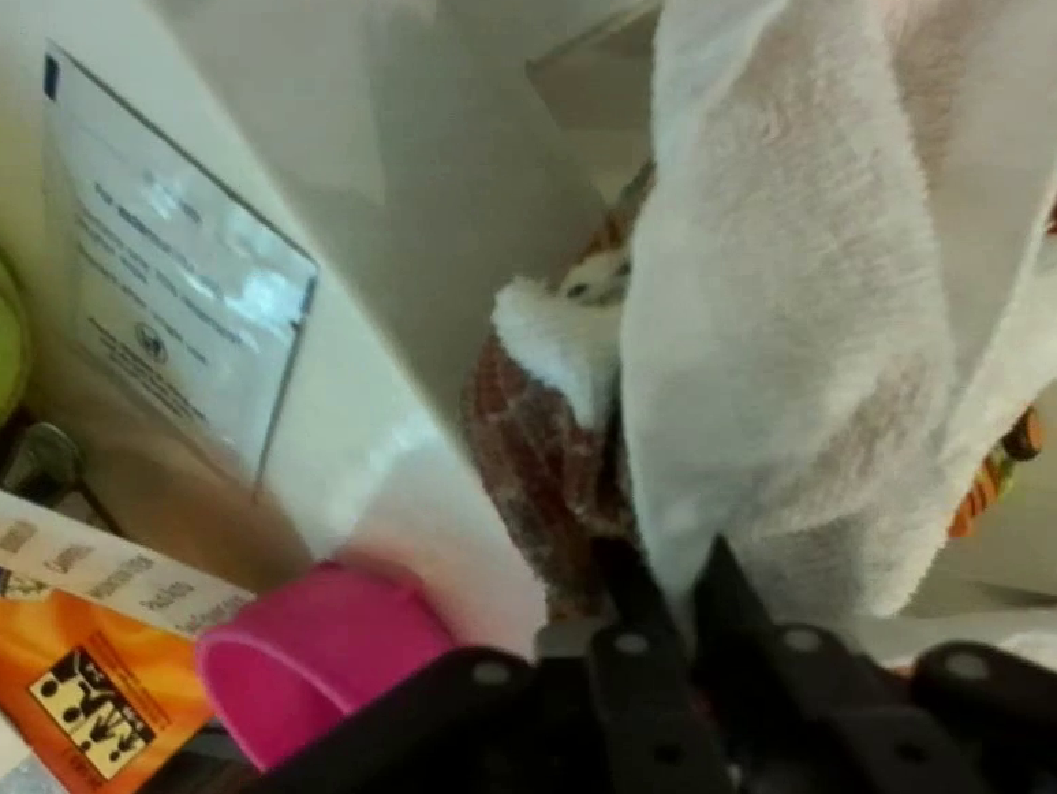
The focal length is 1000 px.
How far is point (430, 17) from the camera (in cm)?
18.9
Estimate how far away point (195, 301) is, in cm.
18.9
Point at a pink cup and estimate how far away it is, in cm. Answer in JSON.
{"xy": [350, 638], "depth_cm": 18.7}
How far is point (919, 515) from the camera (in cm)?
14.3
